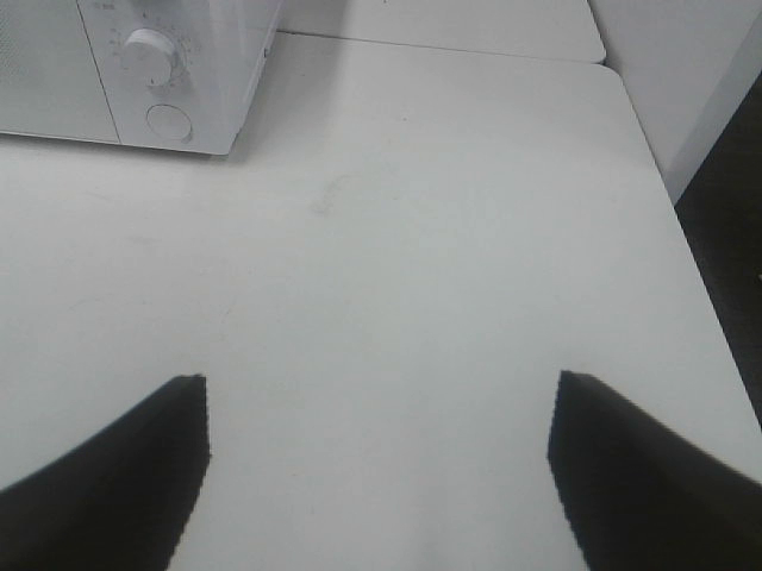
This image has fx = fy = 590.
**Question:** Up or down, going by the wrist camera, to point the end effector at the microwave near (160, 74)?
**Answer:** up

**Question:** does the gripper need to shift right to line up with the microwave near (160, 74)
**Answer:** No.

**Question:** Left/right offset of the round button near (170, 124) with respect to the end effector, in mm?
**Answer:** 160 left

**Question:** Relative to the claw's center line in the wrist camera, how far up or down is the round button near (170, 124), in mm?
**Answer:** 6 up

